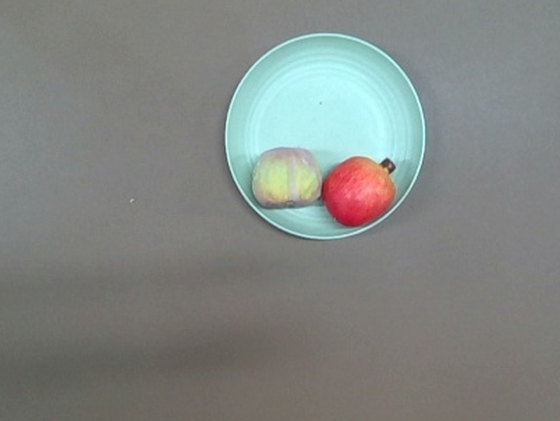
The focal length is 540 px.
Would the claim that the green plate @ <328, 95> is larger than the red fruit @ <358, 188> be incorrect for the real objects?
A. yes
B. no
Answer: B. no
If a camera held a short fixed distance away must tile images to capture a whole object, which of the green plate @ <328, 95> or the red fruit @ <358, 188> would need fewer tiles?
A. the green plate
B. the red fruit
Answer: B. the red fruit
